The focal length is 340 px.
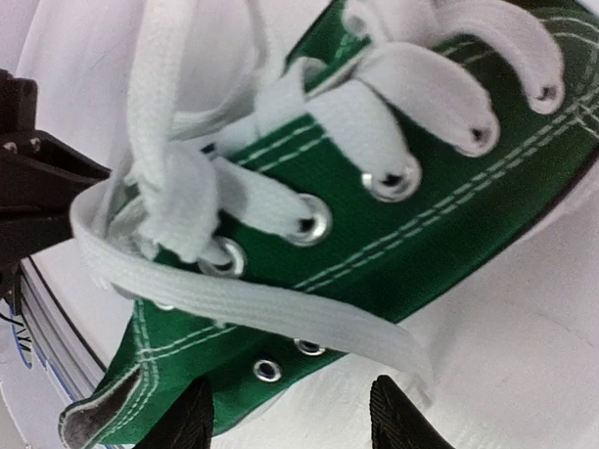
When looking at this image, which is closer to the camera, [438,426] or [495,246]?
[495,246]

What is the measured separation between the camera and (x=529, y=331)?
3.36 inches

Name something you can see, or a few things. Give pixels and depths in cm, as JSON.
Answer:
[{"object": "metal eyelets", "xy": [311, 222], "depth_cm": 5.8}]

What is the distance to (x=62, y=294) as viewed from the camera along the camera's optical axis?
0.241 m

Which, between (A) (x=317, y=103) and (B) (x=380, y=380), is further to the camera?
(B) (x=380, y=380)

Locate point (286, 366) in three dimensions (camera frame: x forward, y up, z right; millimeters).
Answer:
(83, -37, -3)

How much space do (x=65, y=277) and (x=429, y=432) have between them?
285 millimetres

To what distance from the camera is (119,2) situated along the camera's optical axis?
0.632 feet

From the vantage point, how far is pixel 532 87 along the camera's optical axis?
47 mm

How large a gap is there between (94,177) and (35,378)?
0.366 meters

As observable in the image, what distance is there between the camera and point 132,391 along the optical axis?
0.082 m

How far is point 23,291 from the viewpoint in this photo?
0.922 feet

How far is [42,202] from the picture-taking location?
0.289ft

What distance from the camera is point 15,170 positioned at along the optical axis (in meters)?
0.078

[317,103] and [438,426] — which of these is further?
[438,426]

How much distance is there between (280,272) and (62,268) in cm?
26.8

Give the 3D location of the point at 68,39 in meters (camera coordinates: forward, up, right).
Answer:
(0.243, 0.182, -0.227)

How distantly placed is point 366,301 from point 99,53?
10.22 inches
